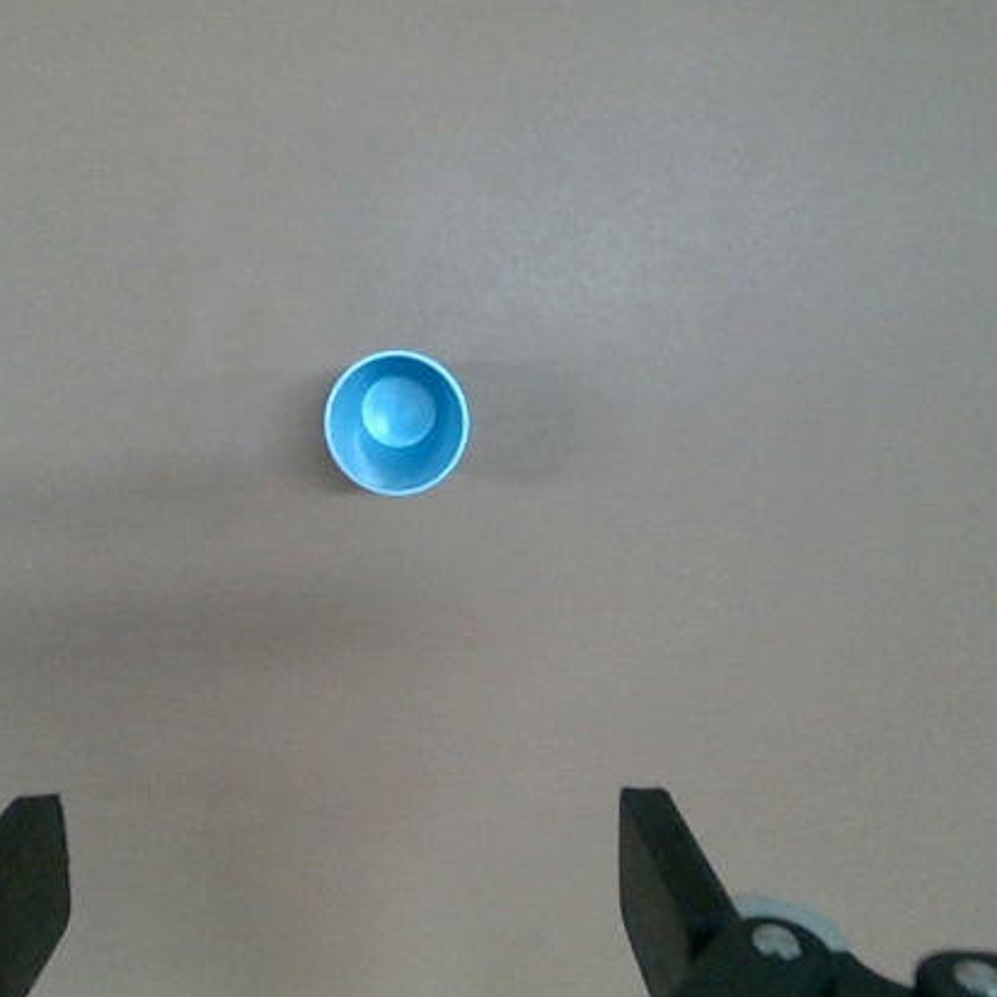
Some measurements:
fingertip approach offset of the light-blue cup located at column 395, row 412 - 45 centimeters
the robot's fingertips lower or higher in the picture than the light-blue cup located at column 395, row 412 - lower
